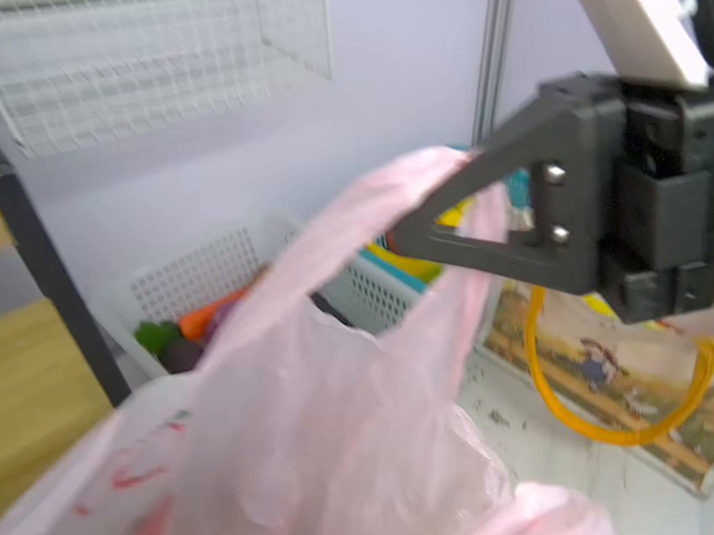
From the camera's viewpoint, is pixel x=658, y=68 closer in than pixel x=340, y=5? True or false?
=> True
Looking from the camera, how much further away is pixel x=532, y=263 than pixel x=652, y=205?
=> About 4.0 cm
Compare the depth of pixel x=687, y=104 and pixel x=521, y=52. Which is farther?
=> Pixel x=521, y=52
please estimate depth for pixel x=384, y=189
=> About 17.8 cm
